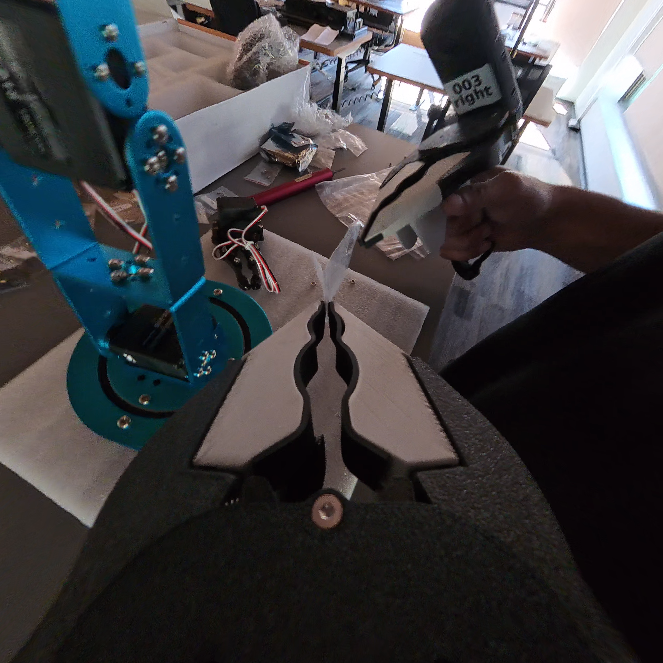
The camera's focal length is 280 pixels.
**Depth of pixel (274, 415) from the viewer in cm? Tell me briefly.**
Approximately 7.5cm.

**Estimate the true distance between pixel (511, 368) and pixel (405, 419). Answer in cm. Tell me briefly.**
Around 23.7cm.

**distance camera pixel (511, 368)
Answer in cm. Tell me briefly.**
Roughly 25.9cm.

